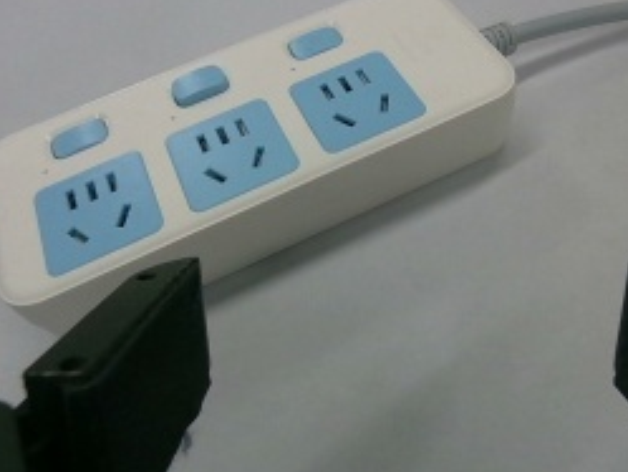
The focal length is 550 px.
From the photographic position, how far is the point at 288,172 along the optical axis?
6.39 inches

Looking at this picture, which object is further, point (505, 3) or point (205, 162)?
point (505, 3)

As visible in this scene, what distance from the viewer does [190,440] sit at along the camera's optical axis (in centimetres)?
15.6

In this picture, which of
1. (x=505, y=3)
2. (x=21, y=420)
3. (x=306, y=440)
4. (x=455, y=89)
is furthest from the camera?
(x=505, y=3)

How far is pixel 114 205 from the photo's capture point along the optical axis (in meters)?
0.168

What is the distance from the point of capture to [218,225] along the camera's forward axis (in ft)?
0.525

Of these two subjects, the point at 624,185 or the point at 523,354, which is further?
the point at 624,185

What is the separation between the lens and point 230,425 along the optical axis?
15.7 cm

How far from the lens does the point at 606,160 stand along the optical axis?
0.184m

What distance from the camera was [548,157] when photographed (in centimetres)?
18.8

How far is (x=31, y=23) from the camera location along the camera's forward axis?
282 millimetres

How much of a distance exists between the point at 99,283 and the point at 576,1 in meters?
0.222

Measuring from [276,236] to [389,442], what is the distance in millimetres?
70

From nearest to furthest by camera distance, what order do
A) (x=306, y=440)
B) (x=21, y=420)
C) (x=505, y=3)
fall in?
(x=21, y=420), (x=306, y=440), (x=505, y=3)

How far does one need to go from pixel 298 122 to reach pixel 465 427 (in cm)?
10.3

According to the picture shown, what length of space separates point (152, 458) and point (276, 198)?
0.303 feet

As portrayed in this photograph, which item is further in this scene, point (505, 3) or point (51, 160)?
point (505, 3)

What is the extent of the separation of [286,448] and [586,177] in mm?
132

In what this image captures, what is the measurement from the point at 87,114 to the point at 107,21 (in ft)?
0.341

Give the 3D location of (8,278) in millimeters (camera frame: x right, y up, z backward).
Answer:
(-84, -12, -161)

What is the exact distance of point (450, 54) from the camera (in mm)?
180

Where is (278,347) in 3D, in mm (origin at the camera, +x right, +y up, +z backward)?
(-10, -34, -167)

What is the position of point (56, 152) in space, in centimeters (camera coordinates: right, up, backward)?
(-8.1, 2.6, -18.4)
